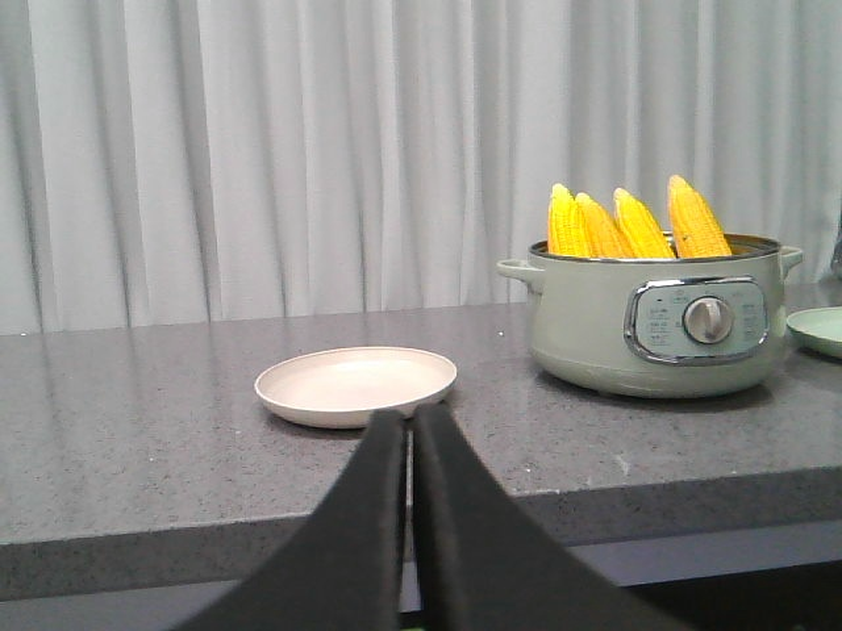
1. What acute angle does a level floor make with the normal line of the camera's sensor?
13 deg
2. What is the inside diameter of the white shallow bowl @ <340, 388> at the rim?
18.5 cm
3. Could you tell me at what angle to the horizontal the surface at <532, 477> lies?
0 deg
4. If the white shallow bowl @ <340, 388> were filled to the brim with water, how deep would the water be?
2.0 cm
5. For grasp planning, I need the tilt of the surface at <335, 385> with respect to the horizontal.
3 deg
